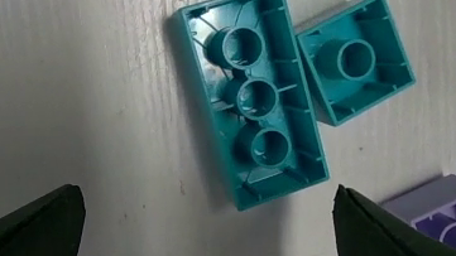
(1) Is the pixel column number of the darker purple lego at x=447, y=208 lower than that of the image's centre column?
Solution: No.
(2) Pushed sideways the long way to the frame's border, which border does the darker purple lego at x=447, y=208 hit, right or left?
Solution: Left.
